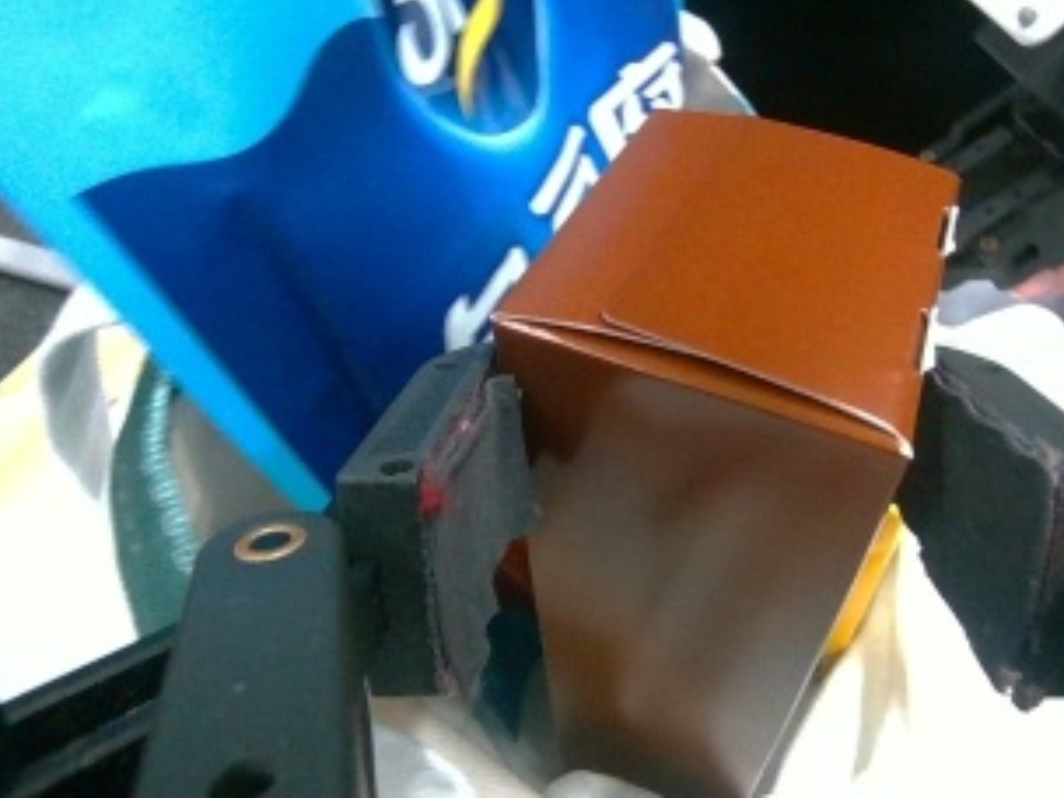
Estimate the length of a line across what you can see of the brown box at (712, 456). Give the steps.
True span ≈ 4.5 cm
Edge pixels: (525, 422), (894, 489)
Apparent span = √((894 - 525)² + (489 - 422)²) = 375 px
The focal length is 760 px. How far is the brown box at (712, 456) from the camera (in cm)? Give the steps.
Depth = focal length · true span / apparent span = 760 · 4.5 / 375 = 9.1 cm
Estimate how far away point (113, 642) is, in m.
0.27
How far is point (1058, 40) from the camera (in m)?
0.23
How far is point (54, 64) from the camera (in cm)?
7.6
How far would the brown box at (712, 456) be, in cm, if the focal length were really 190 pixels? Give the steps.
Depth = focal length · true span / apparent span = 190 · 4.5 / 375 = 2.3 cm
